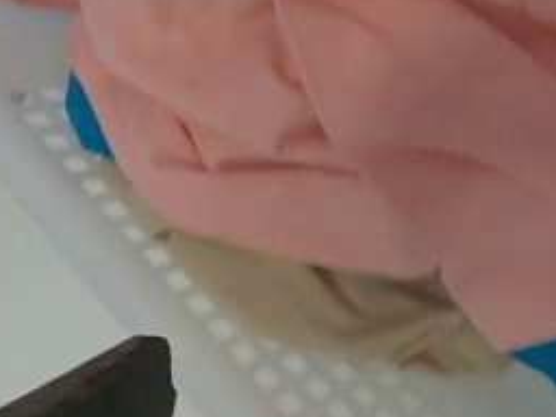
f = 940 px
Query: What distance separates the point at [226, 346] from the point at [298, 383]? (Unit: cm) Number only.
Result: 2.4
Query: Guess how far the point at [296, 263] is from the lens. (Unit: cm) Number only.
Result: 27.8
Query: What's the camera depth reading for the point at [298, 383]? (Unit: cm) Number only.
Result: 28.2
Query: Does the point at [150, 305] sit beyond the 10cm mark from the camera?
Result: yes
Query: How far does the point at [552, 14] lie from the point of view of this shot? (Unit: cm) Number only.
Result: 23.0
